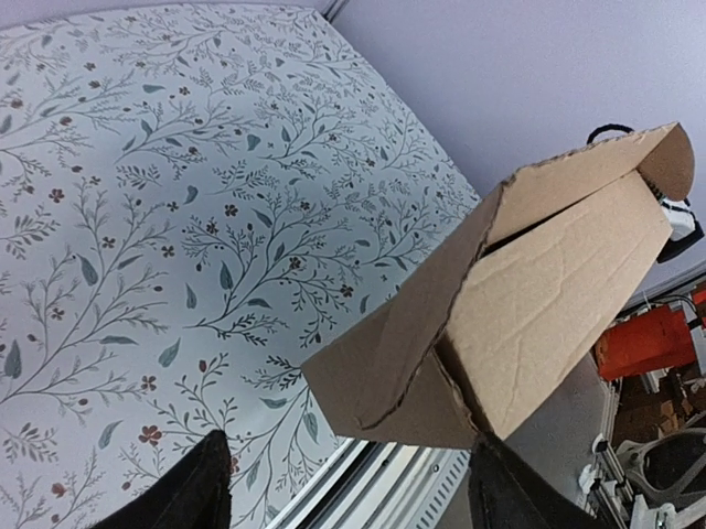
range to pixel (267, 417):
334 mm
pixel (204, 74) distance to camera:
486 mm
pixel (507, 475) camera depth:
67 mm
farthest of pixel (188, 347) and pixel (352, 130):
pixel (352, 130)
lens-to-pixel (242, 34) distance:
581 mm
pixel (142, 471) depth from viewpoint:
247 mm
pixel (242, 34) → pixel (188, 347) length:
555 mm
